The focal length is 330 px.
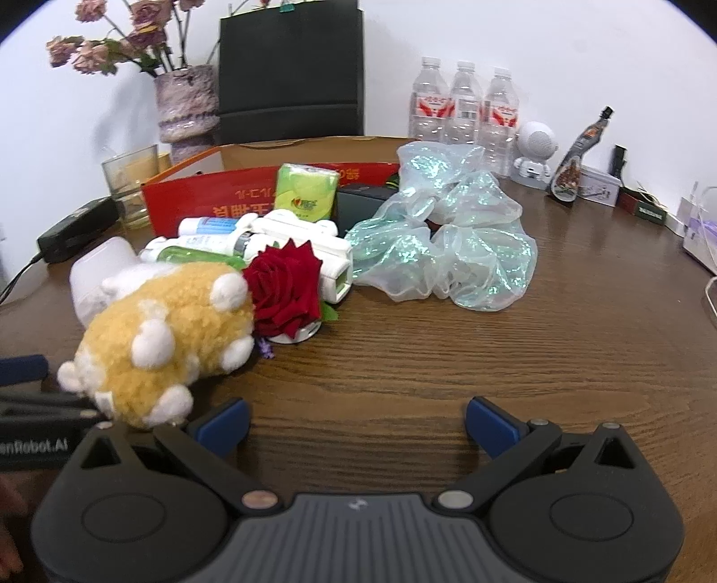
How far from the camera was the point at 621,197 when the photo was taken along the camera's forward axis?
51.4 cm

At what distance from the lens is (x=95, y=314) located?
0.599 ft

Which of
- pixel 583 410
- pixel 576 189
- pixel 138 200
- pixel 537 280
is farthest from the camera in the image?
pixel 576 189

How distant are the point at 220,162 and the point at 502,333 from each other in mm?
500

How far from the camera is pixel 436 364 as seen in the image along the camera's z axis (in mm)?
185

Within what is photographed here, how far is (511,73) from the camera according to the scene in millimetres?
445

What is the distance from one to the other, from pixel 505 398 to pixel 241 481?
146 mm

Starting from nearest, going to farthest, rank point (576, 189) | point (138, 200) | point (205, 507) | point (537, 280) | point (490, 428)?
point (205, 507) < point (490, 428) < point (537, 280) < point (138, 200) < point (576, 189)

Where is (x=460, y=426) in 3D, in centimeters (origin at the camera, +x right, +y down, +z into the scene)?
(5.0, 5.0, 15.2)

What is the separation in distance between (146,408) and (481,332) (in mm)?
192

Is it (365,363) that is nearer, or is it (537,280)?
(365,363)

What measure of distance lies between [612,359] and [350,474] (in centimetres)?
19.2

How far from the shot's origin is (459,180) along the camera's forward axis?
0.228 m

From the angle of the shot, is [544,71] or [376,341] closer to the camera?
[376,341]

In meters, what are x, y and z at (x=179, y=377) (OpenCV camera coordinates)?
(-0.075, 0.023, 0.126)

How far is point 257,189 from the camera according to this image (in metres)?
0.297

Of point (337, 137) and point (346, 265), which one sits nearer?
point (346, 265)

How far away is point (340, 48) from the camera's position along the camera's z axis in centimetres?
39.8

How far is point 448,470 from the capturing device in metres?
0.134

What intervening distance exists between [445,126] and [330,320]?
20.11 inches

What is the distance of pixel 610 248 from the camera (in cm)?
33.5

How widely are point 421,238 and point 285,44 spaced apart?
473 mm

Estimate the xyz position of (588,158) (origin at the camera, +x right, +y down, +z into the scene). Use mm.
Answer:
(509, -364, 540)
